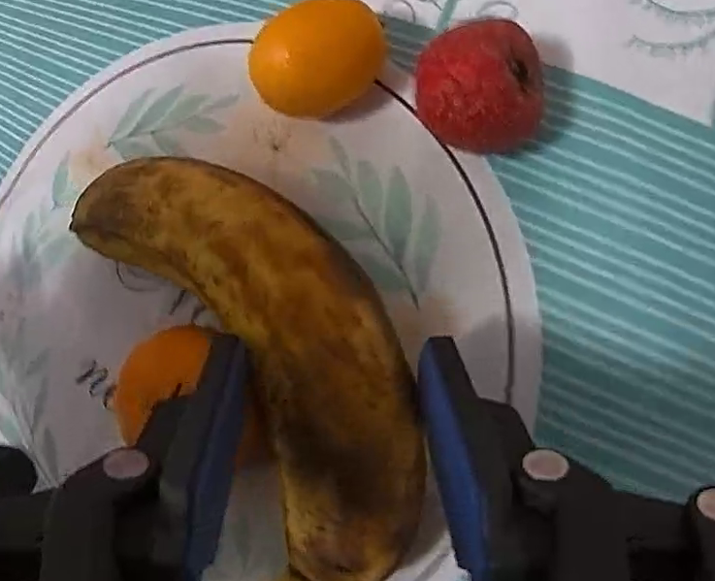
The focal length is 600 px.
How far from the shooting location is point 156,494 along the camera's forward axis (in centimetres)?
8.0

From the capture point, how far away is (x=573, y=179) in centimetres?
13.9

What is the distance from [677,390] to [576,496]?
0.218ft

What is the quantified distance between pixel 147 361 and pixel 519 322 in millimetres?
90

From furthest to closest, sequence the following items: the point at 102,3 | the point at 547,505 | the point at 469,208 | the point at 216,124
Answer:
the point at 102,3, the point at 216,124, the point at 469,208, the point at 547,505

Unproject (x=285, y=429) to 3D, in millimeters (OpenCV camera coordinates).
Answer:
(-15, 29, 121)

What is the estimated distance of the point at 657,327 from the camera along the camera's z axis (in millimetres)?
129

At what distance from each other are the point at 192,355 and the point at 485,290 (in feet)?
0.234

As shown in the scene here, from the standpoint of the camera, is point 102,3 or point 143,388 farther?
point 102,3

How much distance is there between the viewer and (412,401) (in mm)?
124

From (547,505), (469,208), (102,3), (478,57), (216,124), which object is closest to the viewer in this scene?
(547,505)

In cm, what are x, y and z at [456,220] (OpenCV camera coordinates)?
(2.5, -1.7, 14.7)

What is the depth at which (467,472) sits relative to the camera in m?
0.087

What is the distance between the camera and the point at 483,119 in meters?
0.123

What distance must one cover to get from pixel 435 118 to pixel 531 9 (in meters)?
0.051

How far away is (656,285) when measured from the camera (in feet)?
0.428

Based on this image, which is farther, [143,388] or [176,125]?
[176,125]

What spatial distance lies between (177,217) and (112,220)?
0.072 feet

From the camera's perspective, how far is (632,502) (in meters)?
0.079

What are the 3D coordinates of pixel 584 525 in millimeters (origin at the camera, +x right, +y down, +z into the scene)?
(31, 33, 72)

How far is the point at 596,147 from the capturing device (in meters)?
0.138

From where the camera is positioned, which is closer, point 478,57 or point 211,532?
point 211,532

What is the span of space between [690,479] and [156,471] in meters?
0.118
